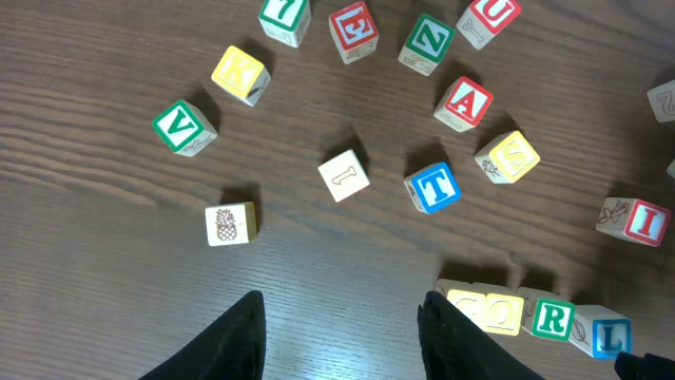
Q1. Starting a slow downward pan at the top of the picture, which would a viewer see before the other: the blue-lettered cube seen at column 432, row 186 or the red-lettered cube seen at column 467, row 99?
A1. the red-lettered cube

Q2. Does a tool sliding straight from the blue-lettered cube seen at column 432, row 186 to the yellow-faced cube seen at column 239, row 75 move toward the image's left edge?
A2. yes

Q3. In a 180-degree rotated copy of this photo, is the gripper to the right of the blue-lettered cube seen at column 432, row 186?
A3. yes

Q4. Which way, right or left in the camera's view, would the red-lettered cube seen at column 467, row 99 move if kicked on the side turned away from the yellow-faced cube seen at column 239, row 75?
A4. left

